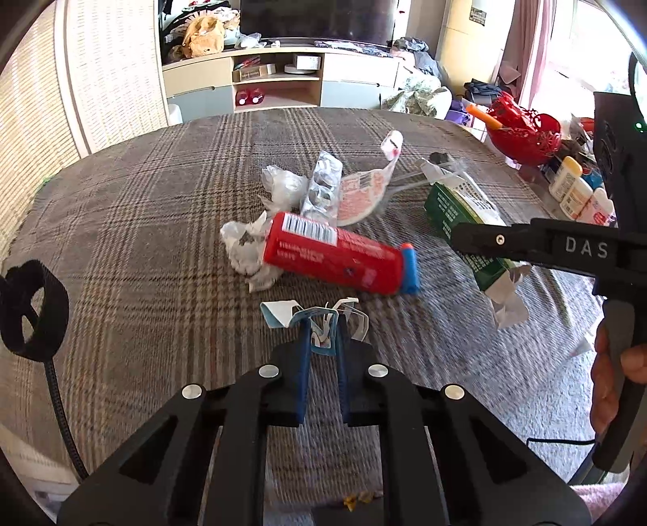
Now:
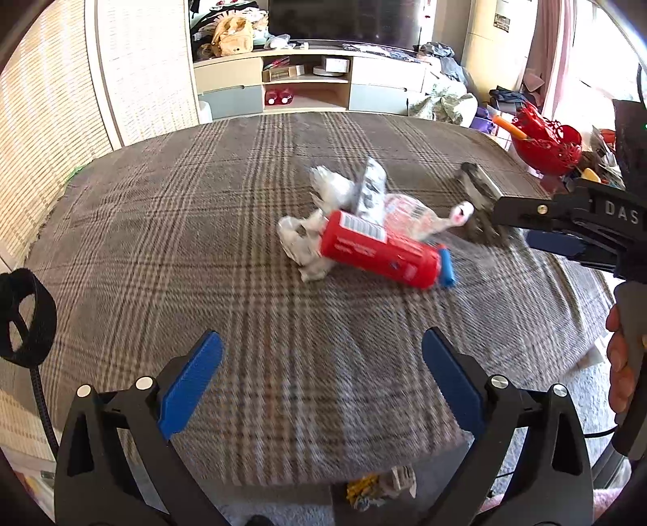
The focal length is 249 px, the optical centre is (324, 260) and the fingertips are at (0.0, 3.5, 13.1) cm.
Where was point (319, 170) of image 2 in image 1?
[269, 169]
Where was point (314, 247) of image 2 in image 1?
[260, 254]
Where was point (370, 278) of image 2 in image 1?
[324, 286]
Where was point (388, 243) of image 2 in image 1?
[339, 246]
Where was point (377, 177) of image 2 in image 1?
[330, 171]
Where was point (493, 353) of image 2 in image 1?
[471, 362]
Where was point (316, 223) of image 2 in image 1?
[260, 227]
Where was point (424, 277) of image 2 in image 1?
[386, 281]
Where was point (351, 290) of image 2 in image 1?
[304, 299]
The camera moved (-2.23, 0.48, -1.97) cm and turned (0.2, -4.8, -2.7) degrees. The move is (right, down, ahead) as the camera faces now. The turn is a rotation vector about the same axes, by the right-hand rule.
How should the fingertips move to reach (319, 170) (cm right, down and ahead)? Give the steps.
Match in image 1: (269, 169)
Lens distortion: too large to triangulate
Depth by eye: about 23.9 cm
Right of the camera: about -0.5 cm
Down from the camera: about -9.0 cm
Offset = (right, down, depth) - fingertips = (-0.5, -9.0, 23.9) - (0.0, 3.5, 13.1) = (-0.5, -12.5, 10.8) cm
Is that point where the fingertips would close? no
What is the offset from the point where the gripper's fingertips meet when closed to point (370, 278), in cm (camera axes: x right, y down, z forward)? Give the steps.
Match in image 1: (324, 286)
Lens distortion: small
With the camera's turn undone = (324, 286) rotated by (-0.2, 4.8, 2.7) degrees = (344, 287)
Disparity in x = 344 - 370 = -26 px
Pixels from centre = 344 - 324 = 20 px
Depth = (focal length * move right - pixels from centre * move ahead) / disparity = (249 * (-2.23) - 20 * (-1.97)) / (-26) = (-555.27 - (-39.4)) / (-26) = -515.87 / (-26) = 19.8 cm
Right of the camera = (x - centre x) * depth / focal length = (370 - 324) * 19.8 / 249 = 3.7 cm
Down from the camera = (y - centre y) * depth / focal length = (278 - 260) * 19.8 / 249 = 1.4 cm
Offset = (right, down, depth) - fingertips = (3.7, 1.4, 19.8) - (0.0, 3.5, 13.1) = (3.7, -2.1, 6.7) cm
Is that point where the fingertips would close? no
